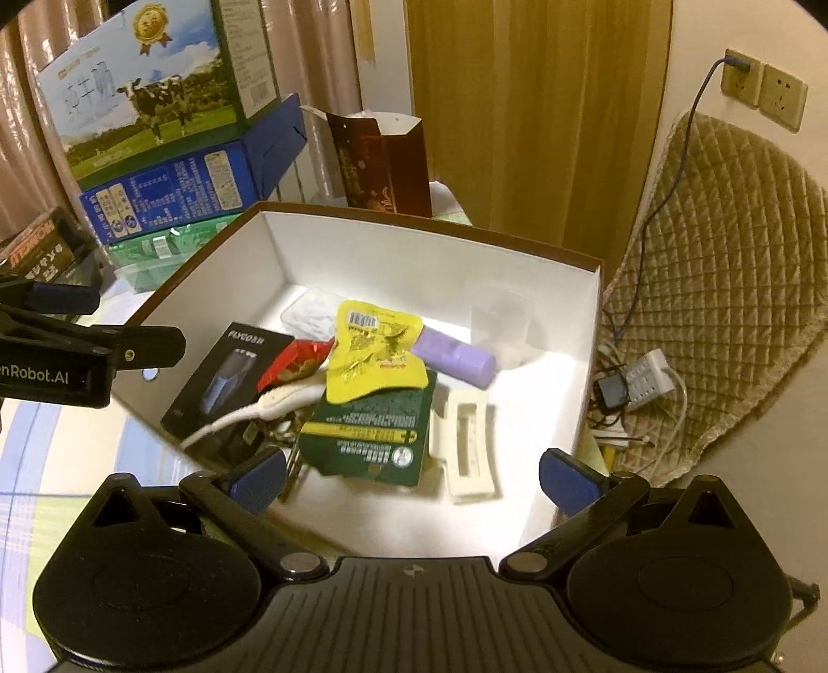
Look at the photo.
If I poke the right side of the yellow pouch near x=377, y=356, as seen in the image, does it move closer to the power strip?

no

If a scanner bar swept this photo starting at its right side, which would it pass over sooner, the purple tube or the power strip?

the power strip

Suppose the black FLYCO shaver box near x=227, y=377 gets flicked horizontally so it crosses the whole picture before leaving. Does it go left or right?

right

